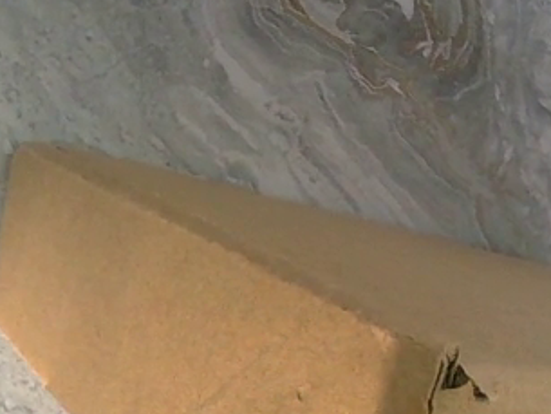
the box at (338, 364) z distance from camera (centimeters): 9.9
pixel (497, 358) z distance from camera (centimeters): 9.8
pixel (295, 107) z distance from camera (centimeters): 26.0
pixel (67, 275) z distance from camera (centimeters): 17.3
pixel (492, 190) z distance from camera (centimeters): 33.4
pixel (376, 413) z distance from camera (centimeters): 9.2
